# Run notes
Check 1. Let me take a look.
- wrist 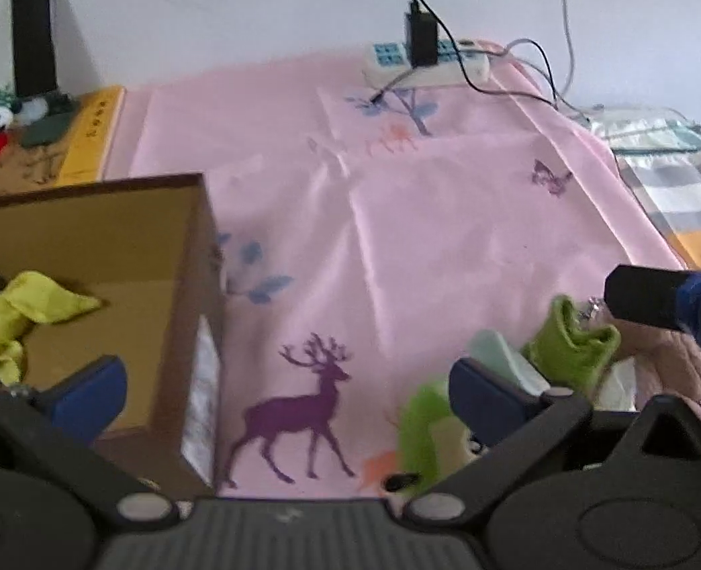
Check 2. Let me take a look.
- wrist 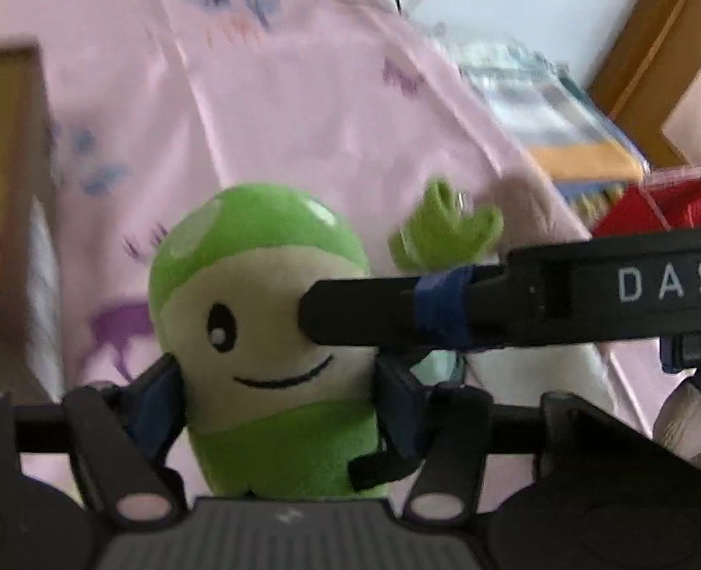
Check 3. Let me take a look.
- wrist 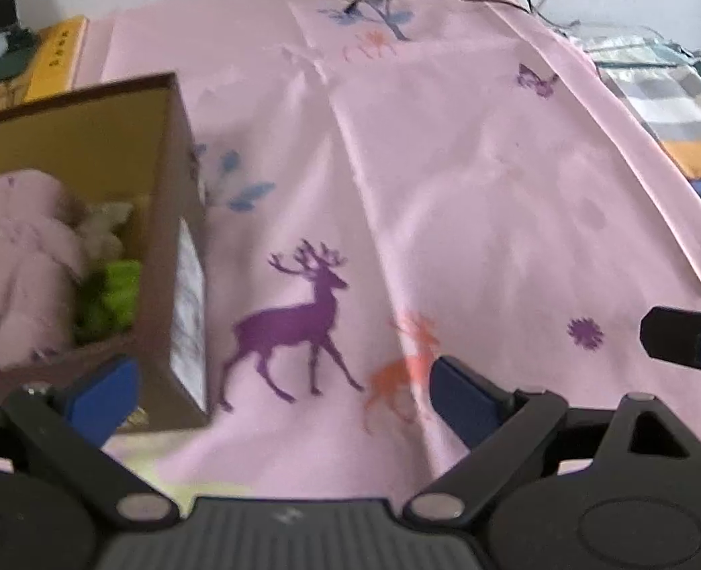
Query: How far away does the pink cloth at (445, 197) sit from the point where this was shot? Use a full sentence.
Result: Measured from the camera, the pink cloth at (445, 197) is 36.9 cm away.
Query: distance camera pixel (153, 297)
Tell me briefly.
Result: The distance between the lens and pixel (153, 297) is 20.4 cm.
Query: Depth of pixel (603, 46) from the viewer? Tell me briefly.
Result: The picture puts pixel (603, 46) at a depth of 71.9 cm.
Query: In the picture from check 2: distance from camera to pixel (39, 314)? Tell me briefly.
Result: The camera sees pixel (39, 314) at a depth of 20.1 cm.
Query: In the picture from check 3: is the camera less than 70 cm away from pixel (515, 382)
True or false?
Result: true
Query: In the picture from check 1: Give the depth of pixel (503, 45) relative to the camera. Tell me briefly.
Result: Pixel (503, 45) has a depth from the camera of 71.5 cm.
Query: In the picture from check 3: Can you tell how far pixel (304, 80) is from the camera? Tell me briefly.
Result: Pixel (304, 80) appears at a camera distance of 44.9 cm.
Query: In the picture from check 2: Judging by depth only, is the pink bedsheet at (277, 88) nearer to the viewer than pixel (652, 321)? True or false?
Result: false
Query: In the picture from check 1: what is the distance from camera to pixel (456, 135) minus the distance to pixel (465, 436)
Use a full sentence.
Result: Behind pixel (465, 436), at a greater camera distance, sits pixel (456, 135), by 29.2 cm.
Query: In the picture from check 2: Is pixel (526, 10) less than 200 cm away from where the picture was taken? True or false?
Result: true
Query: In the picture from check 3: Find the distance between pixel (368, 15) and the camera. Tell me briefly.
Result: The distance from the camera to pixel (368, 15) is 52.9 cm.
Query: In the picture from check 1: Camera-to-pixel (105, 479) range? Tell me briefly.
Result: Pixel (105, 479) sits 6.4 cm from the camera.
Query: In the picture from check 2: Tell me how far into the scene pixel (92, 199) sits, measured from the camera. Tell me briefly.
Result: Pixel (92, 199) has a depth from the camera of 30.6 cm.
